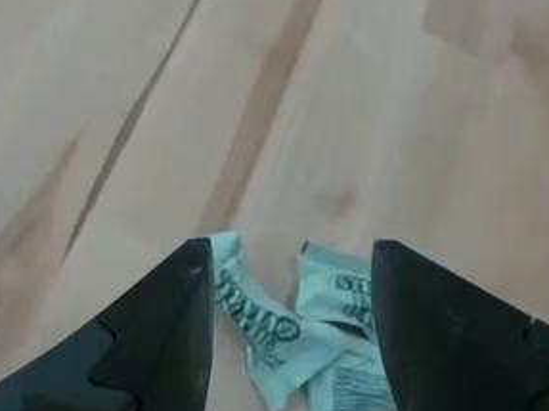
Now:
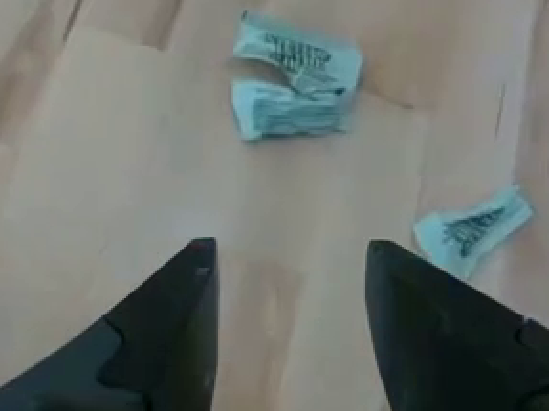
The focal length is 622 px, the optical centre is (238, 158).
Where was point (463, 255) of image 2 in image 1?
out of view
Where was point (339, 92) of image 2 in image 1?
hidden
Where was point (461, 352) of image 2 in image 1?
on the gripper
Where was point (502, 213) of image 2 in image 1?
out of view
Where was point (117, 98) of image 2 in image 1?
hidden
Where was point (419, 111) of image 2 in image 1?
hidden
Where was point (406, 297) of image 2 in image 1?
on the gripper
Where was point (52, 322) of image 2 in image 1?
out of view
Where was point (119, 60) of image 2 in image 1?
hidden
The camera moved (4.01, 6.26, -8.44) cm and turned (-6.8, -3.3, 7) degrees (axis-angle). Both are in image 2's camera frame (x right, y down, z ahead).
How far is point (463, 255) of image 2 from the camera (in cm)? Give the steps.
In image 1: out of view, so can't triangulate
Depth by eye ≈ 27.8 cm
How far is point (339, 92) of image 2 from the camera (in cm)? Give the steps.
In image 1: hidden, so can't triangulate
Depth by eye ≈ 28.6 cm
